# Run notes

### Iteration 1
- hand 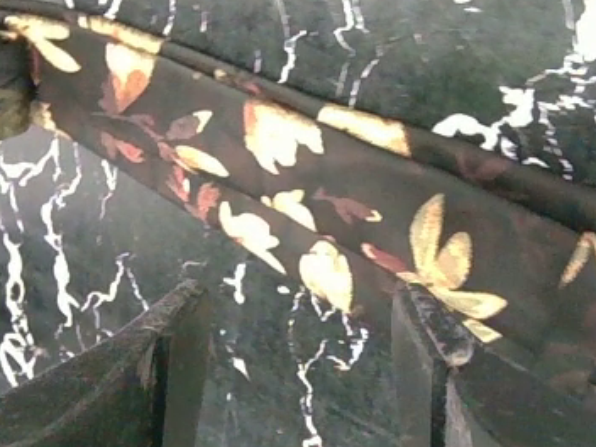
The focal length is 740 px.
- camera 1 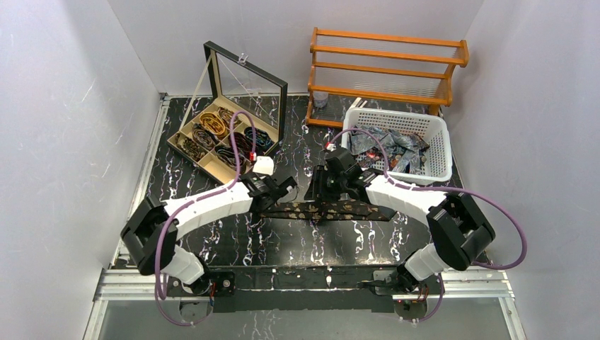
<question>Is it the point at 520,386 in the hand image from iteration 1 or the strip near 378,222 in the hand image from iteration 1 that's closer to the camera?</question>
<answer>the point at 520,386 in the hand image from iteration 1</answer>

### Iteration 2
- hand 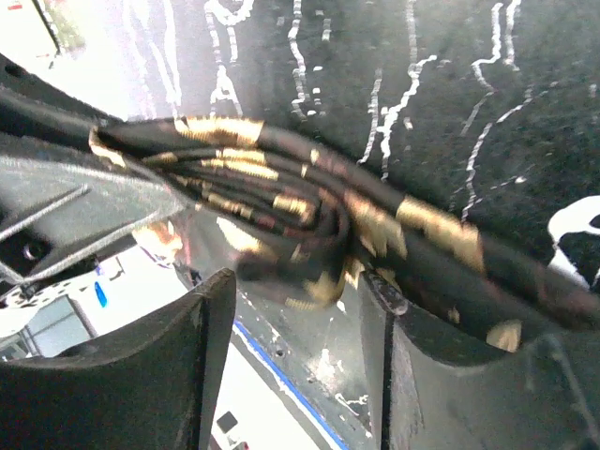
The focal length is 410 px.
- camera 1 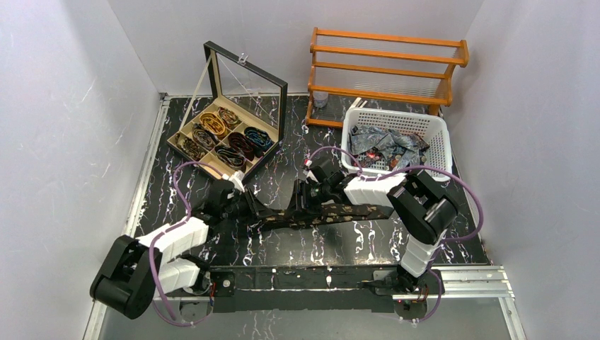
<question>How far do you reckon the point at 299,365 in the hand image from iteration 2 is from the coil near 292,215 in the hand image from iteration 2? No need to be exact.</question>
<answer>approx. 7 inches</answer>
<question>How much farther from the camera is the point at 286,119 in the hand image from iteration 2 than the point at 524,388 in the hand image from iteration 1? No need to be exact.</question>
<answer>3 inches</answer>
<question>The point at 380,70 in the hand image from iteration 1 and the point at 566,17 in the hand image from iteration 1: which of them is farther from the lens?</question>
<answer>the point at 380,70 in the hand image from iteration 1</answer>
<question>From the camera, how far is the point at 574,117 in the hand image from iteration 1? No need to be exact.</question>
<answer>approx. 7 inches</answer>
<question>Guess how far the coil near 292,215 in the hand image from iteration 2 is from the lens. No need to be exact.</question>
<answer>approx. 6 inches</answer>
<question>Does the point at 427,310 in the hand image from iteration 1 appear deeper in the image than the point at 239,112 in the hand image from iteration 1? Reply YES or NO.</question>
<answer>NO</answer>
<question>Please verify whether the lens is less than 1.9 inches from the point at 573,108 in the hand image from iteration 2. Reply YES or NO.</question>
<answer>NO</answer>
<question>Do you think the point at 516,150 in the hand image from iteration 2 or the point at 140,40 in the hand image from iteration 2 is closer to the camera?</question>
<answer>the point at 516,150 in the hand image from iteration 2</answer>
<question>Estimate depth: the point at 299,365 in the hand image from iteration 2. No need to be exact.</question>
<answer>approx. 11 inches</answer>
